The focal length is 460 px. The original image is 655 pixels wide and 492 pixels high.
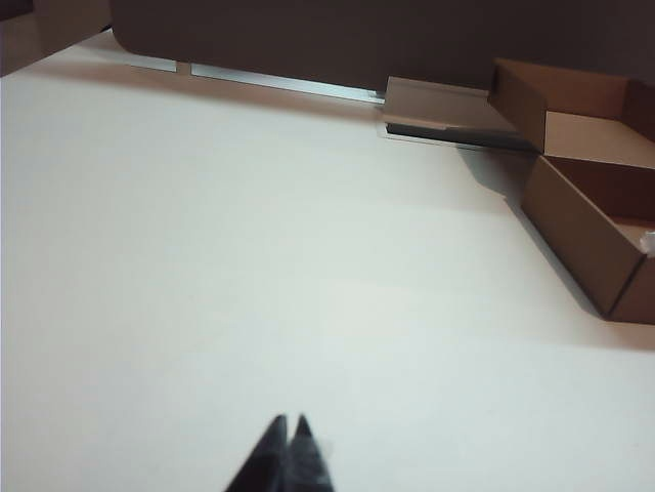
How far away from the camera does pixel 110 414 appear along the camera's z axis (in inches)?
9.42

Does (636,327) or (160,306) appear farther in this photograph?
(636,327)

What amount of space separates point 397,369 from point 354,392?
35 millimetres

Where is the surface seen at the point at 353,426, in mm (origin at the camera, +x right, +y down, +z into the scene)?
(9, 98, 254)

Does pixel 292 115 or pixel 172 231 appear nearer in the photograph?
pixel 172 231

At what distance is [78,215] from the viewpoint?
0.380 m

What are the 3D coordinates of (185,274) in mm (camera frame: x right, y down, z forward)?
(-110, 20, 339)

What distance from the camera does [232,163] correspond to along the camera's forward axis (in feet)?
1.635

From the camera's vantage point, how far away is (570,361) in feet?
1.054

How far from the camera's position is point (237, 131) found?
57.4 centimetres

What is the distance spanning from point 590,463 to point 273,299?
0.701 feet

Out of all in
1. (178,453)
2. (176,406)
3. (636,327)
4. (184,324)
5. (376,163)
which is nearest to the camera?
(178,453)

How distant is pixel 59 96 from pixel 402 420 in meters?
0.575

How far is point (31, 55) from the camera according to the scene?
2.634 metres

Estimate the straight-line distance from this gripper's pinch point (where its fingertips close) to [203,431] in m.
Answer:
0.166

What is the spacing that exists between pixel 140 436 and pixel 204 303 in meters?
0.101

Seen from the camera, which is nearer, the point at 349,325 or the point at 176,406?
the point at 176,406

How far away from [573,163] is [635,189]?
82mm

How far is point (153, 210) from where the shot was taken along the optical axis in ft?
1.317

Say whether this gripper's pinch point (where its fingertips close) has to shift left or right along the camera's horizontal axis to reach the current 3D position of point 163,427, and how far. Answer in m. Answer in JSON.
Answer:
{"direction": "left", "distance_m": 0.079}

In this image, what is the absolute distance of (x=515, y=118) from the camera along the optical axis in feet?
1.793

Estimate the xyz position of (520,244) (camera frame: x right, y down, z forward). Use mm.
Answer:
(176, -3, 446)

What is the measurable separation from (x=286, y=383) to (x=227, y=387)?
0.108ft

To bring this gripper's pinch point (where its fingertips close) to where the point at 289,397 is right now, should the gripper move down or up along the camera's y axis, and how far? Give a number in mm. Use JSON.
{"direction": "down", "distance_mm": 47}

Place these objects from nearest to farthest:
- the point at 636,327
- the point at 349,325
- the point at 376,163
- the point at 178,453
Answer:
the point at 178,453
the point at 349,325
the point at 636,327
the point at 376,163

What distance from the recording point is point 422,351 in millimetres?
309

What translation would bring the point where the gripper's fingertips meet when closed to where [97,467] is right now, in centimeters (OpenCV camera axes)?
(-10.1, 6.4, 12.2)
